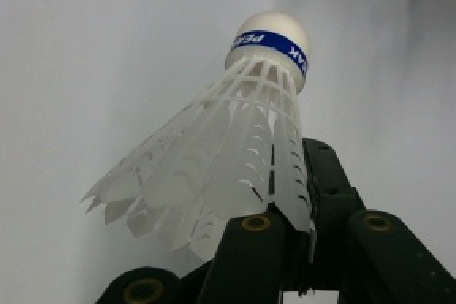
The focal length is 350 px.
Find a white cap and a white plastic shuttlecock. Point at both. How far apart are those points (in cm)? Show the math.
White cap: at (273, 37), depth ≈ 8.9 cm
White plastic shuttlecock: at (238, 176), depth ≈ 8.2 cm
Difference in the image plane ≈ 3.7 cm
Depth difference = 8.9 - 8.2 = 0.7 cm
Total distance = √(difference in the image plane² + depth difference²) = √(3.7² + 0.7²) = 3.8 cm
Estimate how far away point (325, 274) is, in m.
0.080
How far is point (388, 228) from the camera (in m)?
0.073
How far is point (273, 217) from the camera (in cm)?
7.6
